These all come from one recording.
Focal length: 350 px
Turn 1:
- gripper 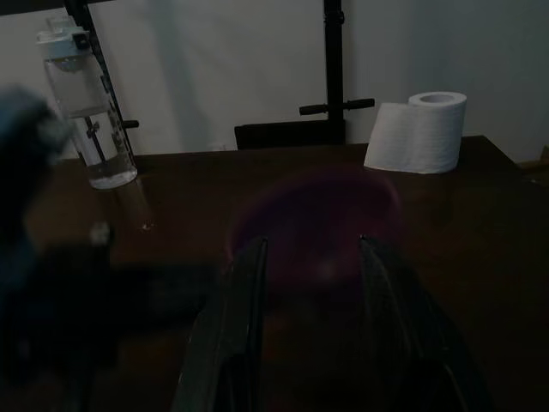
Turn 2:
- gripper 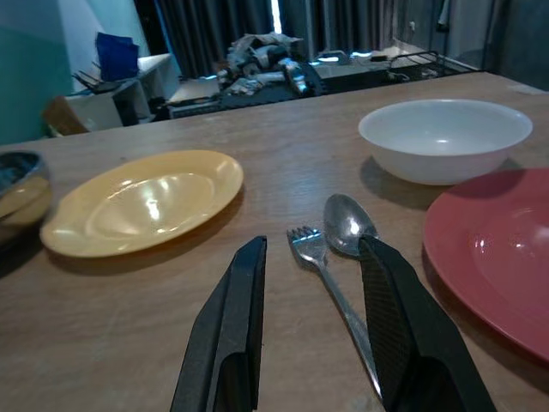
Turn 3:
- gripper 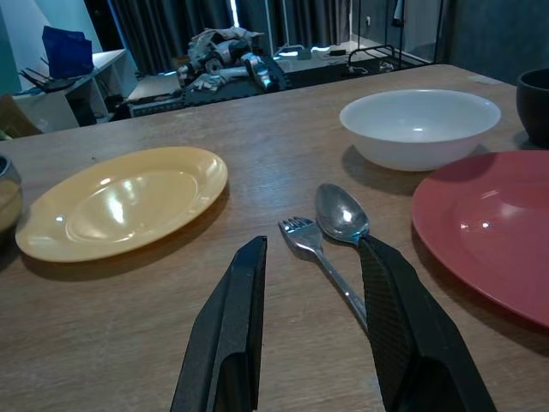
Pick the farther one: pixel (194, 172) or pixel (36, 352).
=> Pixel (194, 172).
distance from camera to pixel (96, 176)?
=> 39.2 cm.
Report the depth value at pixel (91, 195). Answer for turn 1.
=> 52.1 cm.
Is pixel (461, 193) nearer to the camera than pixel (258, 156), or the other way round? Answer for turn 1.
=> Pixel (461, 193).
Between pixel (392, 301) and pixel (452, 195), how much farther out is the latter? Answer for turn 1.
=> 32.1 cm.
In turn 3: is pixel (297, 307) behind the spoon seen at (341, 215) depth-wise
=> Nope.
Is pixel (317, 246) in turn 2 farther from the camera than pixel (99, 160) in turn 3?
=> Nope.
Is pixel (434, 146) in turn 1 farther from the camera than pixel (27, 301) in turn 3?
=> Yep.
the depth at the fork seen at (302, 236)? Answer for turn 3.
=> 26.5 cm.
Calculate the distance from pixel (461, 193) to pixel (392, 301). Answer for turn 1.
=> 37.2 cm.
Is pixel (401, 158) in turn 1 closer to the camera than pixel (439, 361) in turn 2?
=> Nope.
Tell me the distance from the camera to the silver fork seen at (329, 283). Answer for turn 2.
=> 22.2 cm.
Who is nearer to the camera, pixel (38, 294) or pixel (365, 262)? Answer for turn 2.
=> Pixel (365, 262).
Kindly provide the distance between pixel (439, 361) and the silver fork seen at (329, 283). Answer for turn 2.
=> 15.6 cm.
